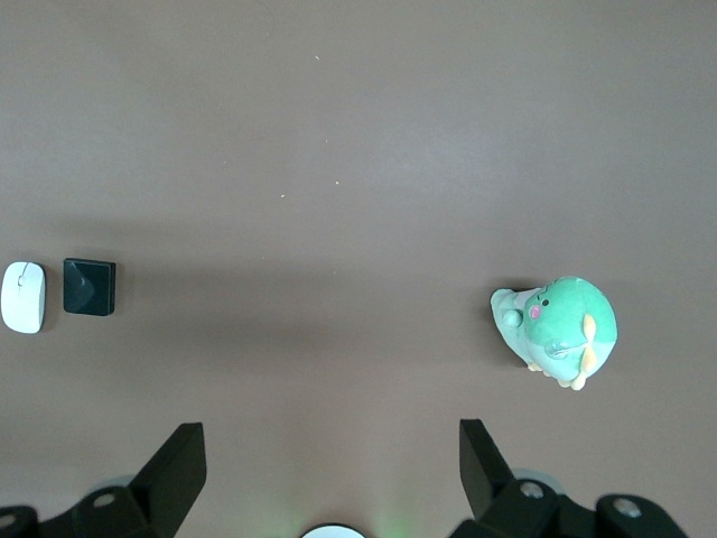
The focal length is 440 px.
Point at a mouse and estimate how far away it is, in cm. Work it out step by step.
Pixel: (24, 283)
Edges: (20, 332), (25, 261)
Apparent size = √((25 − 20)² + (332 − 261)²) = 71 px
True size ≈ 11.0 cm
Depth = focal length × true size ÷ apparent size = 440 × 11.0 ÷ 71 = 68.2 cm
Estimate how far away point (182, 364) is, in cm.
68.8
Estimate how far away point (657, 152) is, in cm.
62.6
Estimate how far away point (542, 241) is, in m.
0.649
